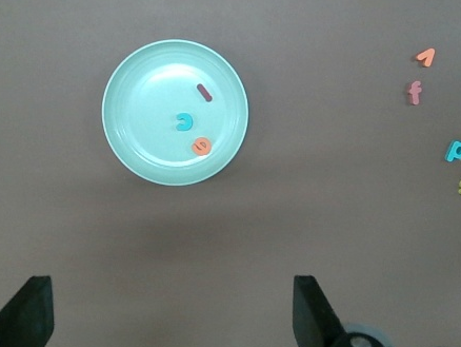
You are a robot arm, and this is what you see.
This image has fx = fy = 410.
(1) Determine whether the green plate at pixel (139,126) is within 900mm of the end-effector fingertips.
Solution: yep
